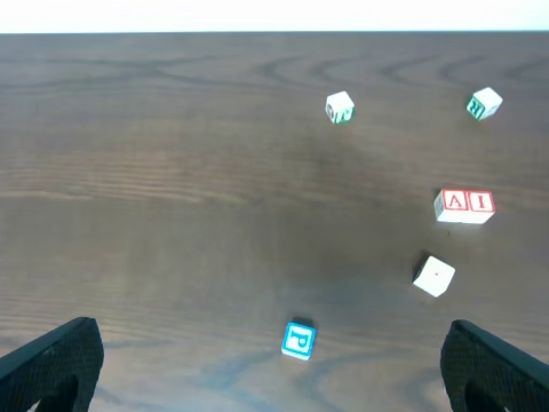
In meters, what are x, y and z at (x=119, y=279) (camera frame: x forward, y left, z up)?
(0.455, 0.192, -0.091)

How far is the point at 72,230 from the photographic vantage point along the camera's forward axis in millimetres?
488

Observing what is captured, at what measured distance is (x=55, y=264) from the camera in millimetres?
466

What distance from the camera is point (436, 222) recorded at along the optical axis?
47.7 centimetres

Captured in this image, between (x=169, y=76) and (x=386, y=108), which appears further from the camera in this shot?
(x=169, y=76)

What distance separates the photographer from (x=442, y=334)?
41.3 cm

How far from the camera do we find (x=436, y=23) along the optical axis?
0.64 metres

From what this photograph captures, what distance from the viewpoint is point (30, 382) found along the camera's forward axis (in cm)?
6.8

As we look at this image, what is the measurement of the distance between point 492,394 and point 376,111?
53.4 cm

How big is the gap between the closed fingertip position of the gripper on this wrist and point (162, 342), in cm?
36.7

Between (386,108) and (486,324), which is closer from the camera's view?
(486,324)

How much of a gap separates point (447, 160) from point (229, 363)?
0.39m

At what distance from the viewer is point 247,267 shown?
0.46 meters

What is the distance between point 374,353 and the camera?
0.41 meters

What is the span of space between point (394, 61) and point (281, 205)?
326mm

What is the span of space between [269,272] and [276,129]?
0.724 feet

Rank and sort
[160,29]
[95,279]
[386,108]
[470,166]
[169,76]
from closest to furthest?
[95,279] → [470,166] → [386,108] → [169,76] → [160,29]

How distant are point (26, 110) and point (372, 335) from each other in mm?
620

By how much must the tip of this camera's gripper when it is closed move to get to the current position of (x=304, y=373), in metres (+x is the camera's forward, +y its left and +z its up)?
(0.304, -0.035, -0.147)

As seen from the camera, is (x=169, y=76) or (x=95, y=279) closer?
(x=95, y=279)

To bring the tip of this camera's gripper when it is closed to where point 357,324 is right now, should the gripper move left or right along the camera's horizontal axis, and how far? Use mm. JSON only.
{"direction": "right", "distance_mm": 96}

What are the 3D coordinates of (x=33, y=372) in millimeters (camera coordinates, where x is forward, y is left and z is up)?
(69, 46, -32)

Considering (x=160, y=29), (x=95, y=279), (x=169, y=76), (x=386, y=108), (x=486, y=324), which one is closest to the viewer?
(x=486, y=324)

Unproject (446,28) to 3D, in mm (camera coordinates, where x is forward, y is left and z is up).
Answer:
(649, -300, 311)

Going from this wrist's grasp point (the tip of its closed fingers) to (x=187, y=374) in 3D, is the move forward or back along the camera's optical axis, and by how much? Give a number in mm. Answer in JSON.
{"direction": "forward", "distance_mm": 307}

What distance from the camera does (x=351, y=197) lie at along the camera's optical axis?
0.50 metres
